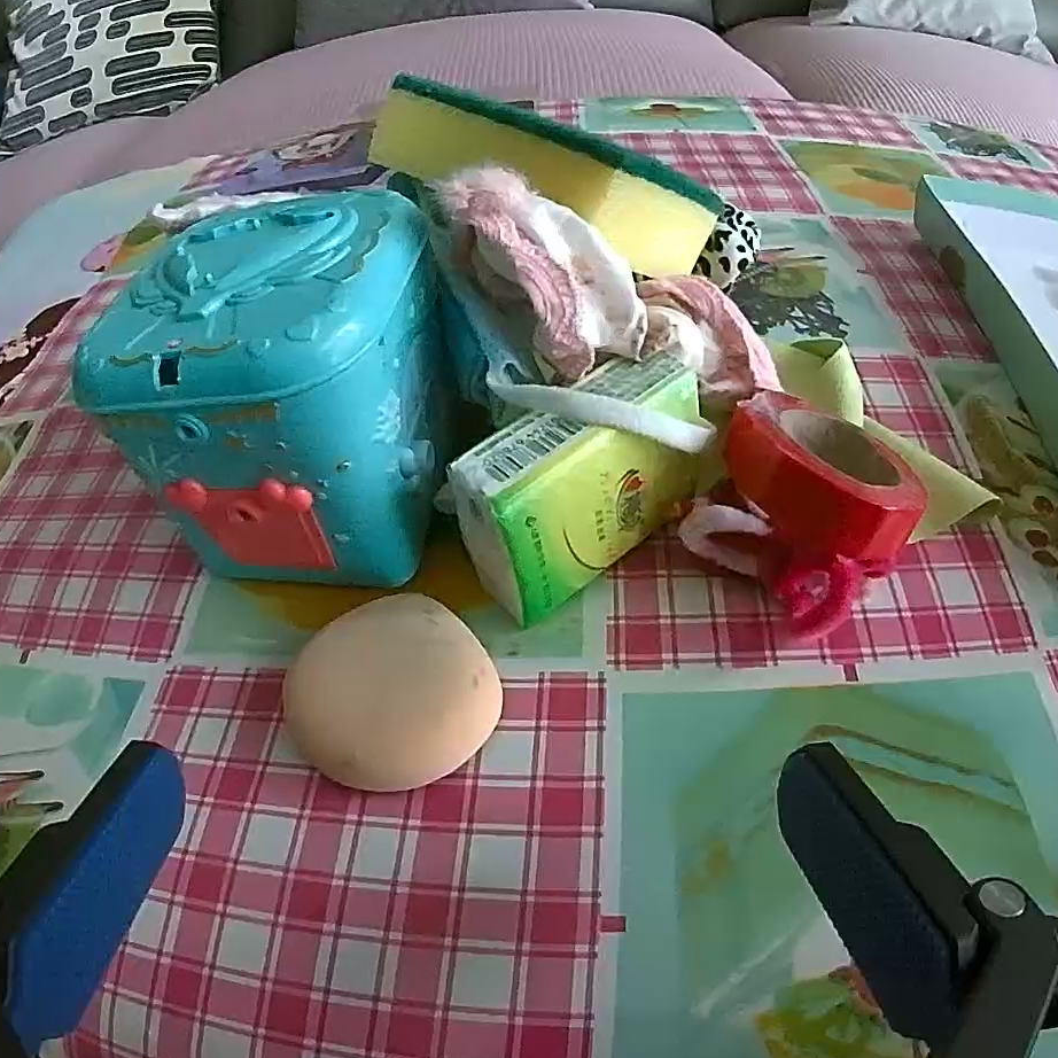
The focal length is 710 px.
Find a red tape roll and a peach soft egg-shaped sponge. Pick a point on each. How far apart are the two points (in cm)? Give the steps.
Red tape roll: at (825, 476), depth ≈ 14.1 cm
Peach soft egg-shaped sponge: at (395, 708), depth ≈ 15.1 cm
Difference across the image ≈ 10.7 cm
Depth difference = 15.1 − 14.1 = 1.0 cm
Distance = √(difference across the image² + depth difference²) = √(10.7² + 1.0²) = 10.7 cm
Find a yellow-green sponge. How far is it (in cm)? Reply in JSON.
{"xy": [550, 166], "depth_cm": 15.8}
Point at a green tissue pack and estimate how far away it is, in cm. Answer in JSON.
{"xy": [573, 505], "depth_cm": 15.6}
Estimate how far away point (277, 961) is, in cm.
12.7
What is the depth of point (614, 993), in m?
0.115
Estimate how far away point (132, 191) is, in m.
0.471
